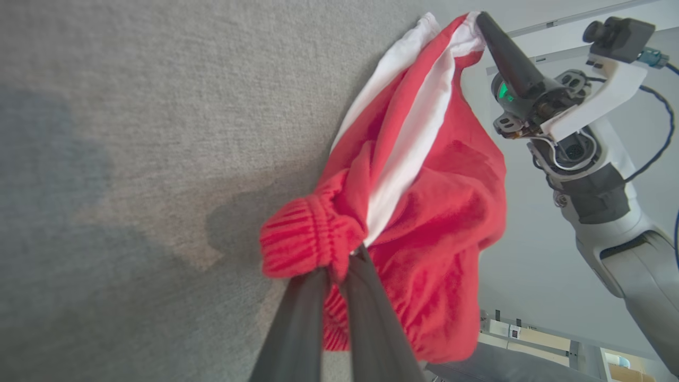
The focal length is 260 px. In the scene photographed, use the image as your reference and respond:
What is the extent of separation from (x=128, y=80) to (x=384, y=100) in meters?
0.15

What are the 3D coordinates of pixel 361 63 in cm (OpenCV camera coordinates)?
(1.7, -9.3, 19.8)

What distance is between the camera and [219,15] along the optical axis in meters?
0.11

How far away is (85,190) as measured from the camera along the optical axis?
7.8 centimetres

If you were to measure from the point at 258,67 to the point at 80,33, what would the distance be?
6.6 centimetres

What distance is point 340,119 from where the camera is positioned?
0.576 ft

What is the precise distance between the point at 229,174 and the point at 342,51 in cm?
12.2

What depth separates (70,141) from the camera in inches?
2.98

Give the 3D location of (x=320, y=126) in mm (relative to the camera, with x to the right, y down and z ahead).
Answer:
(-11, -36, 160)

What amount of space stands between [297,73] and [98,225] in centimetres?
11.4

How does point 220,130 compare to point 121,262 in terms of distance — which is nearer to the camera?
point 121,262

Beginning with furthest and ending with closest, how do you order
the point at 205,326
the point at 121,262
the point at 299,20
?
the point at 299,20
the point at 205,326
the point at 121,262

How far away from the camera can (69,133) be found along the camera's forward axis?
75 mm

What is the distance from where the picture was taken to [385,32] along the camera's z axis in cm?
22.9

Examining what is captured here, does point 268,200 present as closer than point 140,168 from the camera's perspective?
No

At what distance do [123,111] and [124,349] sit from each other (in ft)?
0.27

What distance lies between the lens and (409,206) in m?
0.15

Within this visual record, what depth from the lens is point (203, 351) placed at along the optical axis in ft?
0.35

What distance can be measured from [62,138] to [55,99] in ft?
0.04

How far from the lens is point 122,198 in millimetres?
86

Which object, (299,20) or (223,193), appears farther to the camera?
(299,20)

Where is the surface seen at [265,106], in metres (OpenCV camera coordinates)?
(-0.036, -0.039, 0.130)

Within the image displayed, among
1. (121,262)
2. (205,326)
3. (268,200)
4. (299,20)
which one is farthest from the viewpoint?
(299,20)
